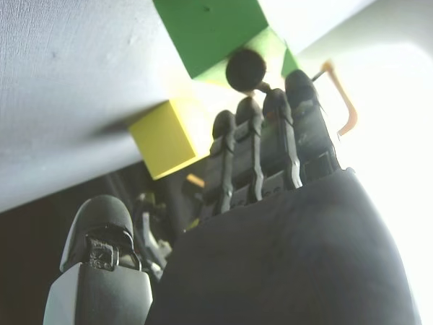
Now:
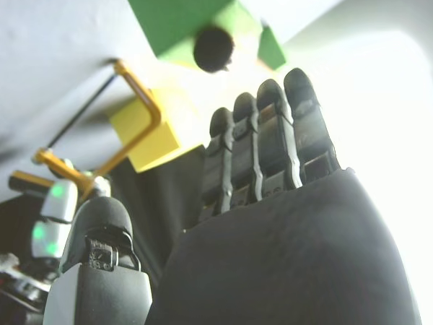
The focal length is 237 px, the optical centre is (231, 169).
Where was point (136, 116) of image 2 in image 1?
[155, 125]
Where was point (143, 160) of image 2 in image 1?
[160, 168]
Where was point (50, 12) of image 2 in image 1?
[90, 34]
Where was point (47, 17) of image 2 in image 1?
[86, 39]
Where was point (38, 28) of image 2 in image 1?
[77, 48]
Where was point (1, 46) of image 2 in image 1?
[42, 65]
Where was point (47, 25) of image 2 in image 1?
[86, 45]
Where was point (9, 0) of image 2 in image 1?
[56, 24]
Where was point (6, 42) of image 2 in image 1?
[47, 61]
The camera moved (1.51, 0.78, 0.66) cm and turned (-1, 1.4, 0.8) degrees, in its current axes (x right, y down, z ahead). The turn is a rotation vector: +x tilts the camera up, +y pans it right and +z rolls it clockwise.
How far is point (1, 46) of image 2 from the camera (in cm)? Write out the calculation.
Same point in image 1: (42, 65)
Lens distortion: too large to triangulate
Estimated depth: about 15.3 cm
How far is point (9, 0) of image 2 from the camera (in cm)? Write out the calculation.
Same point in image 1: (56, 24)
Lens distortion: too large to triangulate
Estimated depth: about 12.4 cm
